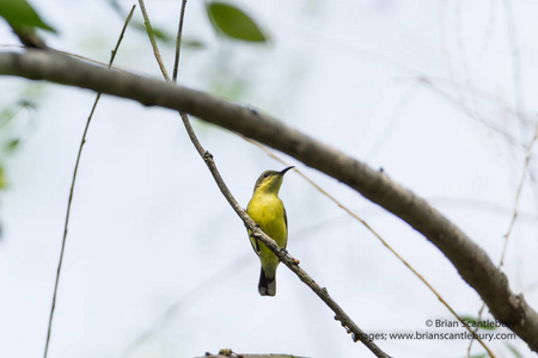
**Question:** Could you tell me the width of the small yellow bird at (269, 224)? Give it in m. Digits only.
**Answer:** 0.029

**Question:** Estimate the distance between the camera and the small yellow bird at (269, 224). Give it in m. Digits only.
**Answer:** 0.656

